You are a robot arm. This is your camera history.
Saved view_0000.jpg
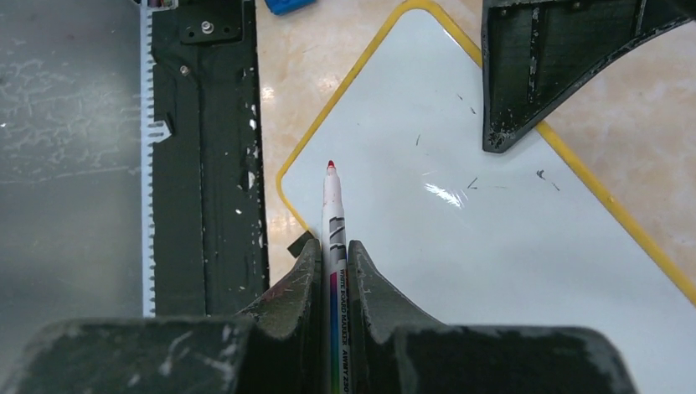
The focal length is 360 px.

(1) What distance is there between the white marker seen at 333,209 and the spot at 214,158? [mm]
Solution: 274
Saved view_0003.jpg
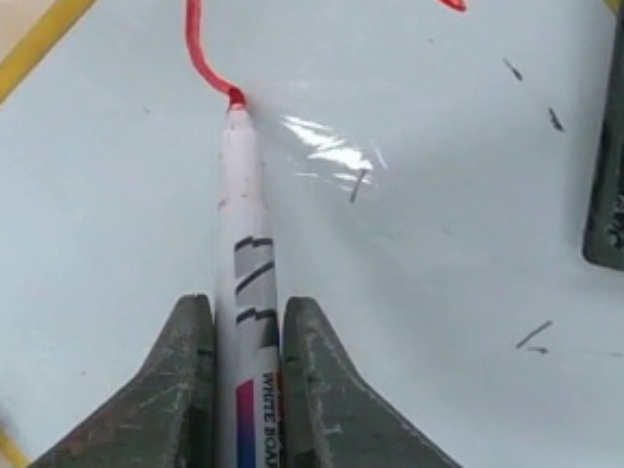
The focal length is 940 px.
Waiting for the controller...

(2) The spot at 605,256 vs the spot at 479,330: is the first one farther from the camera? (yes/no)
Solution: no
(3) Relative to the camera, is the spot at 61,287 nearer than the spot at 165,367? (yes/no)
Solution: no
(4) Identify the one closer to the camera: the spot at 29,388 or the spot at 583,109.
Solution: spot at 583,109
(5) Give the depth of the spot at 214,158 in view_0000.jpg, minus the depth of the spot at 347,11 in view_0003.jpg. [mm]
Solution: 206
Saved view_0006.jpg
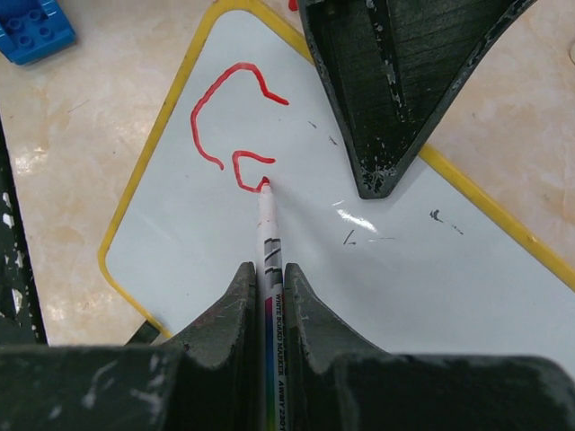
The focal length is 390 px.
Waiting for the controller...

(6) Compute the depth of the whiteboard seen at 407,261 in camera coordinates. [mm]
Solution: 167
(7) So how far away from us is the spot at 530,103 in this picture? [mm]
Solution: 375
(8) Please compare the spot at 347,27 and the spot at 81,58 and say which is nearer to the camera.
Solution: spot at 347,27
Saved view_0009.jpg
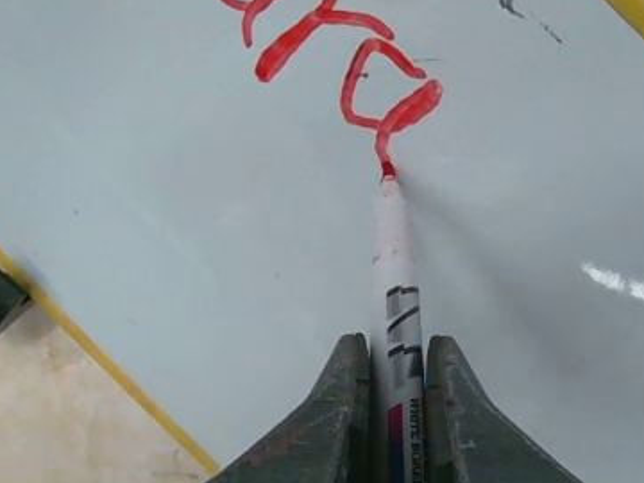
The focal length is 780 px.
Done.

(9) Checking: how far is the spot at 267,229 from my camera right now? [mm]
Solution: 217
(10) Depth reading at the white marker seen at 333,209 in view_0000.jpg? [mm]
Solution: 155
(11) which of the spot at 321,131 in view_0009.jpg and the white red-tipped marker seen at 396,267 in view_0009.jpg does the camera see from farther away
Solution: spot at 321,131 in view_0009.jpg
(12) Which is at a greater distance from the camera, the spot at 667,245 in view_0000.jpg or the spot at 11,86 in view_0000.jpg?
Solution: spot at 11,86 in view_0000.jpg
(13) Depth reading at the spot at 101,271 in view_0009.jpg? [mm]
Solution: 262
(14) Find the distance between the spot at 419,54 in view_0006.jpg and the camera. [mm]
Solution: 127
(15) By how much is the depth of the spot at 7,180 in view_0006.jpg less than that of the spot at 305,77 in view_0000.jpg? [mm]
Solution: 97
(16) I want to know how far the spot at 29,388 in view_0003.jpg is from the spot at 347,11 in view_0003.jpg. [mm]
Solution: 144
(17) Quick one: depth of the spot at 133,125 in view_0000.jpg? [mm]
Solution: 396
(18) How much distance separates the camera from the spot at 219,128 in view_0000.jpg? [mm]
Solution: 393
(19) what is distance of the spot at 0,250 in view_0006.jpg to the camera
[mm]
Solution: 288
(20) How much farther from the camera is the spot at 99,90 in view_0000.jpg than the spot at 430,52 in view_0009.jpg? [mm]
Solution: 235
